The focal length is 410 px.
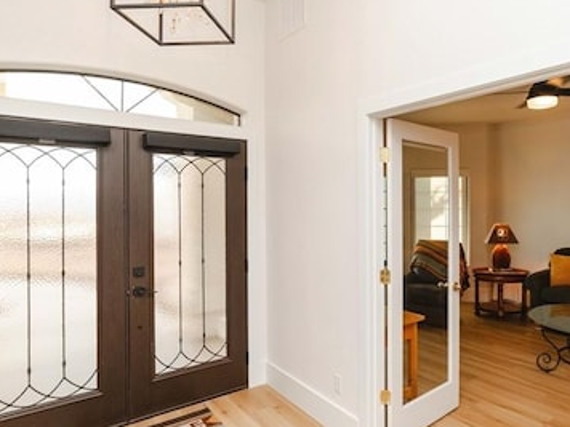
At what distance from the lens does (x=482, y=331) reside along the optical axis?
4919 millimetres

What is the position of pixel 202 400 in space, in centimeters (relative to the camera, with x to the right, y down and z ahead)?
(-62, 152, 353)

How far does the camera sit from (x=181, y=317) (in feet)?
11.4

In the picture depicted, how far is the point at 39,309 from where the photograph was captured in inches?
120

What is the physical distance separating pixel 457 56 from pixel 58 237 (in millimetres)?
2794

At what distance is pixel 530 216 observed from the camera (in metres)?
5.66

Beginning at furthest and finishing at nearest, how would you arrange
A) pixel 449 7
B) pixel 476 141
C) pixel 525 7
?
pixel 476 141 → pixel 449 7 → pixel 525 7

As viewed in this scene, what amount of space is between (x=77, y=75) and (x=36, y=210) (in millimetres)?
984

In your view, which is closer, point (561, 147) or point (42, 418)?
point (42, 418)

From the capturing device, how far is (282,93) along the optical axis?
346cm

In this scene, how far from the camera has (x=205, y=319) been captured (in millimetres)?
3569

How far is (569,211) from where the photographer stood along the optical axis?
5.16m

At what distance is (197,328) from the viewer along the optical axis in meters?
3.54

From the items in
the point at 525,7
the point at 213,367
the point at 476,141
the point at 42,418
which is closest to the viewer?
the point at 525,7

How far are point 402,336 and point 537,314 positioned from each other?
2203mm

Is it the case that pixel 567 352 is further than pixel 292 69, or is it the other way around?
pixel 567 352

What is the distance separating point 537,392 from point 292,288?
228 centimetres

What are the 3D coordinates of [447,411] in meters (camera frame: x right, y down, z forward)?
(1.26, 1.52, 2.97)

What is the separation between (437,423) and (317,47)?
9.57ft

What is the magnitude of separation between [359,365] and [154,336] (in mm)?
1628

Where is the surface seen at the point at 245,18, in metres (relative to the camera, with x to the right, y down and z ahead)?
(-0.30, -1.72, 3.66)

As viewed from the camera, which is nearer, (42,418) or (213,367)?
(42,418)

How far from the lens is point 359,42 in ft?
8.50
